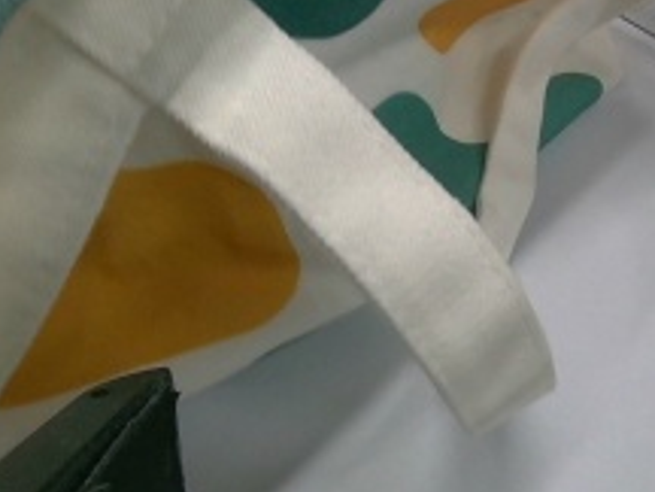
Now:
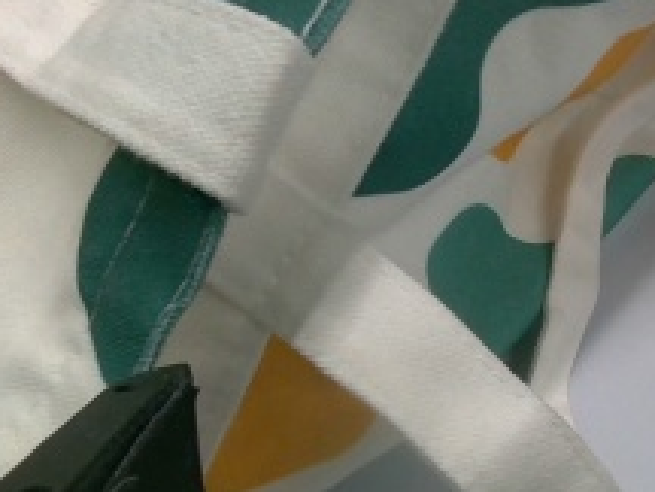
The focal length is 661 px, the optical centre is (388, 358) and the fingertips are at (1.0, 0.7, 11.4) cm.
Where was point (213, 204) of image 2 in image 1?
out of view
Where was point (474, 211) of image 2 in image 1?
[405, 99]
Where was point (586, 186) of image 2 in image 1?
[524, 89]
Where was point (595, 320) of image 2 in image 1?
[531, 224]
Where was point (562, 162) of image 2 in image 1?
[501, 70]
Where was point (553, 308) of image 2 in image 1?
[486, 204]
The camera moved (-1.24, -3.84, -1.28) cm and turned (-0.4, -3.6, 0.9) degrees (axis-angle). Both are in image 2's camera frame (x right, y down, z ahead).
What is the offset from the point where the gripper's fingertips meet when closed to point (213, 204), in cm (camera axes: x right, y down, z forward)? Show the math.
Same point in image 1: out of view, so can't triangulate
Estimated depth ≈ 10.4 cm
Right of the camera = (x − centre x) × depth / focal length = (213 − 388) × 10.4 / 661 = -2.8 cm
Down from the camera = (y − centre y) × depth / focal length = (204 − 358) × 10.4 / 661 = -2.4 cm
From the fingertips = (right, down, depth) − fingertips = (-2.8, -2.4, 10.4) − (1.0, 0.7, 11.4) = (-3.8, -3.1, -1.0) cm
Would the fingertips close on that exact spot? no
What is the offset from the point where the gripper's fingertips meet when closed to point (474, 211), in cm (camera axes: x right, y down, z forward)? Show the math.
Same point in image 1: (405, 99)
Lens distortion: small
With the camera's turn undone = (405, 99) rotated by (0.4, 3.6, -0.9) degrees = (443, 92)
Shift in y = 92 − 211 = -119 px
Pixels from centre = 92 − 358 = -266 px
Depth = (focal length × move down − pixels from centre × move ahead) / shift = (661 × (-3.84) − (-266) × (-1.28)) / (-119) = (-2538.24 − 340.48) / (-119) = -2878.72 / (-119) = 24.2 cm
Right of the camera = (x − centre x) × depth / focal length = (474 − 388) × 24.2 / 661 = 3.1 cm
Down from the camera = (y − centre y) × depth / focal length = (211 − 358) × 24.2 / 661 = -5.4 cm
From the fingertips = (right, down, depth) − fingertips = (3.1, -5.4, 24.2) − (1.0, 0.7, 11.4) = (2.1, -6.1, 12.8) cm
Would the fingertips close on that exact spot? no
